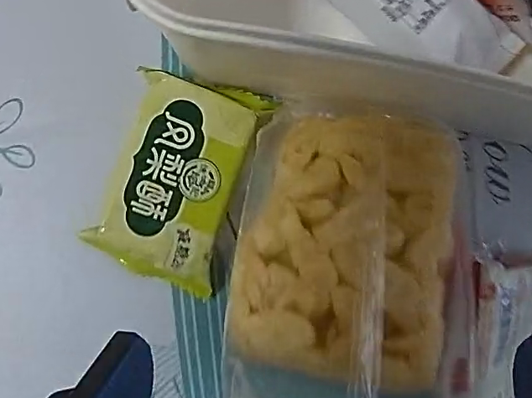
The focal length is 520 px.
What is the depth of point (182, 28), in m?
0.093
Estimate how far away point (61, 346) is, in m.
0.165
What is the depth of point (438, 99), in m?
0.134
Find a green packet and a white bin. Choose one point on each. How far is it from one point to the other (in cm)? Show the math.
Green packet: at (179, 166), depth ≈ 15.7 cm
White bin: at (230, 7), depth ≈ 17.2 cm
Gap across the image ≈ 5.9 cm
Depth gap = 17.2 − 15.7 = 1.5 cm
Total distance = √(gap across the image² + depth gap²) = √(5.9² + 1.5²) = 6.1 cm
